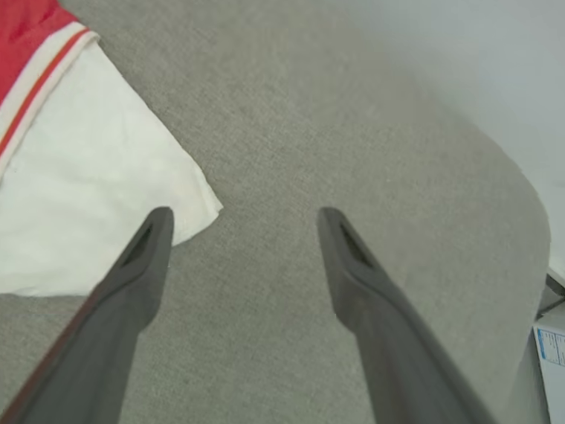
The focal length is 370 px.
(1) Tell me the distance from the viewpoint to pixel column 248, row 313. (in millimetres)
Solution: around 229 mm
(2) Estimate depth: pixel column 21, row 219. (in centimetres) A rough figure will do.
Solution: around 17 cm
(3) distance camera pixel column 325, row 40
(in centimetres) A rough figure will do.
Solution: around 27 cm
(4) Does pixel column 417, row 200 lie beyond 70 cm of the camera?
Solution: no
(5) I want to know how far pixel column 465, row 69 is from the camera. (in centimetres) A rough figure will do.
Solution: around 46 cm
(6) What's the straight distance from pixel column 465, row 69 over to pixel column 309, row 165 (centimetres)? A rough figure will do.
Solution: around 33 cm
